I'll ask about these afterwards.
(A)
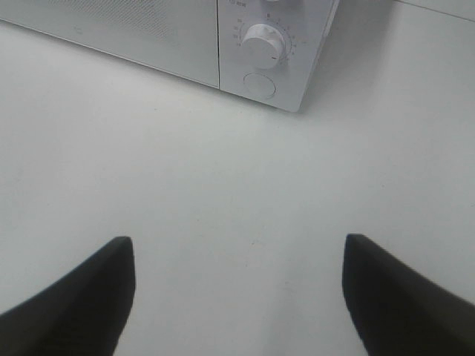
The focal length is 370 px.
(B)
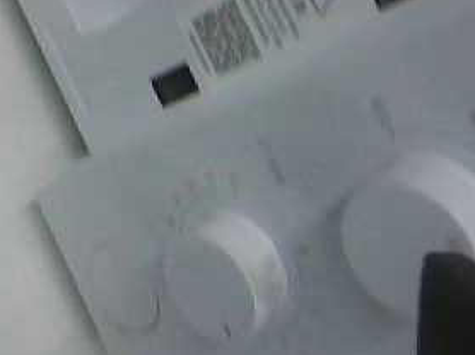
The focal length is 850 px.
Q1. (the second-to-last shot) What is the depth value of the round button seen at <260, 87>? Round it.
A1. It's roughly 39 centimeters from the lens.

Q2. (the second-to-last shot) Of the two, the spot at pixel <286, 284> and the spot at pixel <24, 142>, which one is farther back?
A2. The farther one is the spot at pixel <24, 142>.

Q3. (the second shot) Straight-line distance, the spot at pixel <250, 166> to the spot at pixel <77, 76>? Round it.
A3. I'd say 10 centimeters.

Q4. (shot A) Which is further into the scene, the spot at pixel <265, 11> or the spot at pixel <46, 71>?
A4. The spot at pixel <46, 71>, it's more distant.

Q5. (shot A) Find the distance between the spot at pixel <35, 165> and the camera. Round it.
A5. Roughly 39 centimeters.

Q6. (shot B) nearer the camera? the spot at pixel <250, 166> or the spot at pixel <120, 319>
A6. The spot at pixel <250, 166> is closest.

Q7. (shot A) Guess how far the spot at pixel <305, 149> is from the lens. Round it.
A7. It's about 40 centimeters away.

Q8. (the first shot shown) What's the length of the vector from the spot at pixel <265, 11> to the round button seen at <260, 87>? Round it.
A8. Around 9 centimeters, point to point.

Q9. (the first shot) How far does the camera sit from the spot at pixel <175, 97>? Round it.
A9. 43 centimeters or so.

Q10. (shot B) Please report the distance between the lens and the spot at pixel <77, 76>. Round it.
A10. 33 centimeters, roughly.

